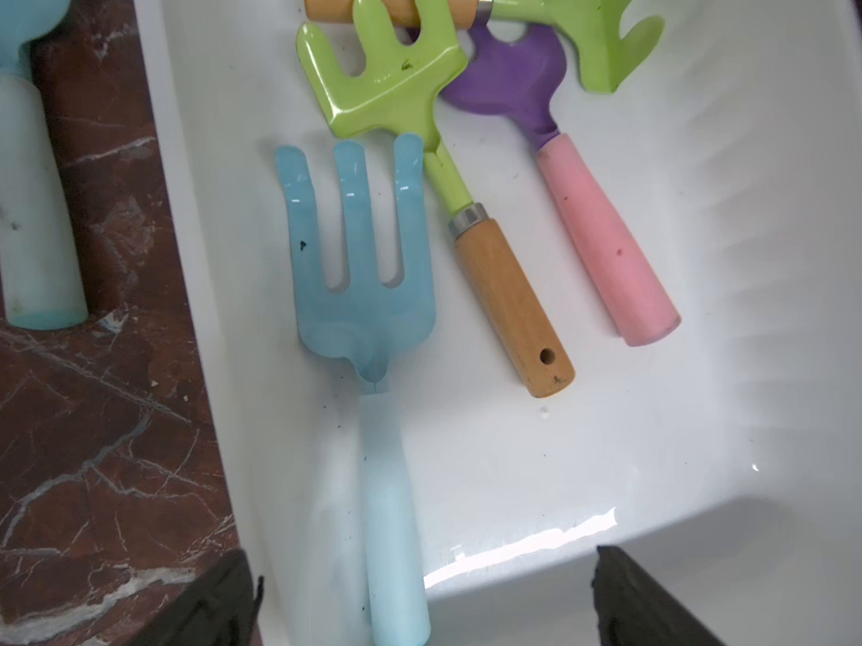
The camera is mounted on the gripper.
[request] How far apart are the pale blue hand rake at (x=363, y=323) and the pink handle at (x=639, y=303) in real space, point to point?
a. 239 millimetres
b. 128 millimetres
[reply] b.
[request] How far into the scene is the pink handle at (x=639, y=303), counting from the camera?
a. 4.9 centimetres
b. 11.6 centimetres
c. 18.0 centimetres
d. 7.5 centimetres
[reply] c.
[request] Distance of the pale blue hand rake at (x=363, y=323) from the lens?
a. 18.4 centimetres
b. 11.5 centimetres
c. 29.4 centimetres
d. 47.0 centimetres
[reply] a.
